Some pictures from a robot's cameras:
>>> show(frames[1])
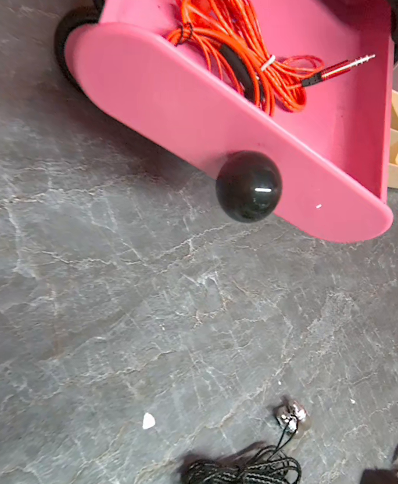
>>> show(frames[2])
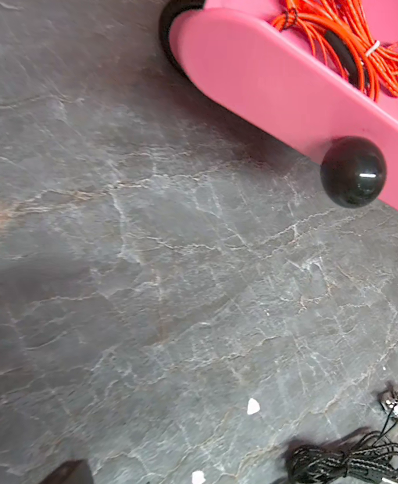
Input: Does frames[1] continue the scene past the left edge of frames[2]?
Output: no
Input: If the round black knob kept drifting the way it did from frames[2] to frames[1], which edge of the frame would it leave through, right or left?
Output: left
